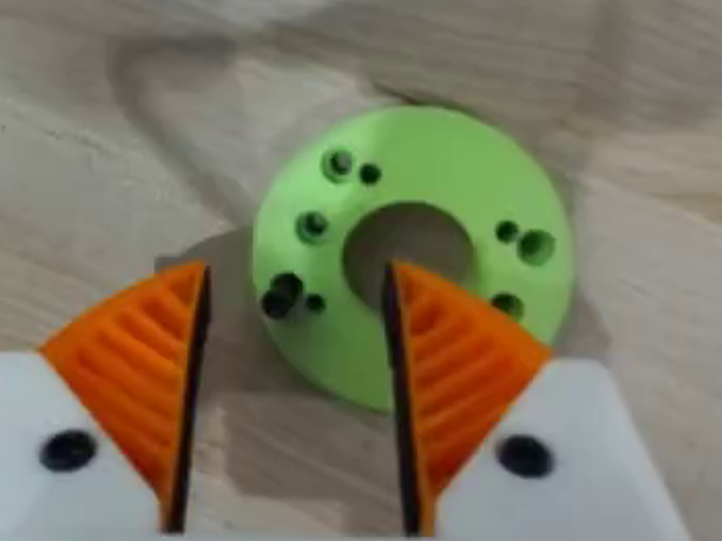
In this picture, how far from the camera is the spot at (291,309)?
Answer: 0.21 m.
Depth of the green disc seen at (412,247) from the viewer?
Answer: 0.23 m.
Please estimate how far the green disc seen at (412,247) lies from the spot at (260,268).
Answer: 0.05 m.
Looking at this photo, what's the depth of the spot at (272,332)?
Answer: 0.22 m.
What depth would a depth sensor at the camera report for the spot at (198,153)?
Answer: 0.23 m.
